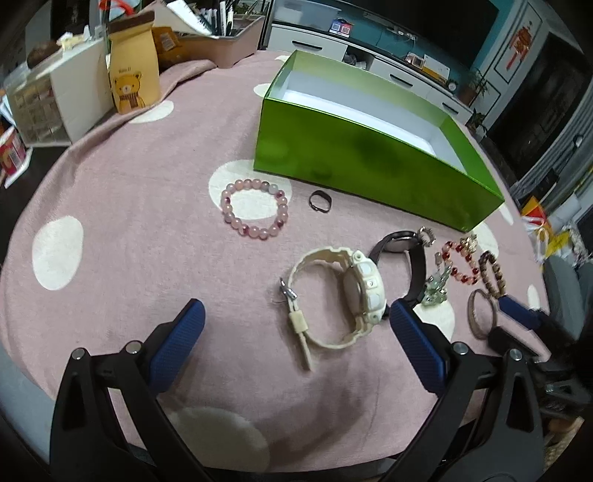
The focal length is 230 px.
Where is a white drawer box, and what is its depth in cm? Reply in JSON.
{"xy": [406, 81], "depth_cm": 142.8}
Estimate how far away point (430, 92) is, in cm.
147.0
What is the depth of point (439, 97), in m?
1.480
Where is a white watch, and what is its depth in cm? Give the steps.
Location: (363, 283)
Edges: (289, 318), (383, 284)
Size in the image = √((383 − 289)² + (318 − 284)²) = 100 px
True size ≈ 5.7 cm
Depth = focal length × true size ÷ size in the image = 230 × 5.7 ÷ 100 = 13.1 cm
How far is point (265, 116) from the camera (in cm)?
15.0
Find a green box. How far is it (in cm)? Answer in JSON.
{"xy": [336, 126], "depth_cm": 15.1}
